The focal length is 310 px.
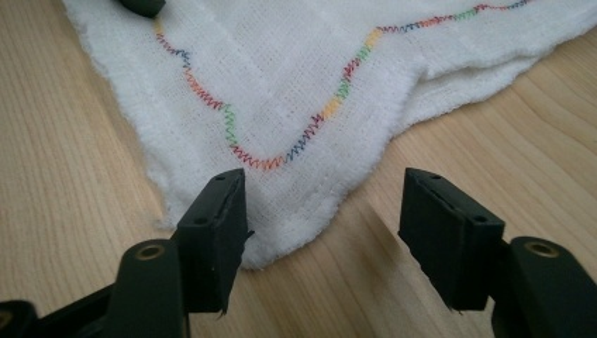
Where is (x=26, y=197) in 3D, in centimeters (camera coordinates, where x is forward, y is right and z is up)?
(10.8, -9.6, -1.0)

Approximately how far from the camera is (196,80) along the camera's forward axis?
130 mm

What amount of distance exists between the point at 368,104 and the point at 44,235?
0.127m

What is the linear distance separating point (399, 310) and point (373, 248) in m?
0.021

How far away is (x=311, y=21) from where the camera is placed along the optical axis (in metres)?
0.138

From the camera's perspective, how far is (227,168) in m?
0.108

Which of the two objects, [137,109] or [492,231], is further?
[137,109]

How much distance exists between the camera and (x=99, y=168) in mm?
114

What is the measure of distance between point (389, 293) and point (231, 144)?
7.9 cm

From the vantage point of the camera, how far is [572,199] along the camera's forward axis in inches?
4.84

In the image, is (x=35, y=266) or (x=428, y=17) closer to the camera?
(x=35, y=266)

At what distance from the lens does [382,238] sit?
0.111 meters

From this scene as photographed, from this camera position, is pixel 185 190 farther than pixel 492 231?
Yes

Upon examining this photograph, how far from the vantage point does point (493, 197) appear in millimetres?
121

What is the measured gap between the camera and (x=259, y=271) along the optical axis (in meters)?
0.103

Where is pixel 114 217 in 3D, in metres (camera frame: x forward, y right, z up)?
(0.107, -0.064, -0.017)

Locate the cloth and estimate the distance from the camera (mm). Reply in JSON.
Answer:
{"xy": [282, 85], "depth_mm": 129}

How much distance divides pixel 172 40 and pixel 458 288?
0.144m
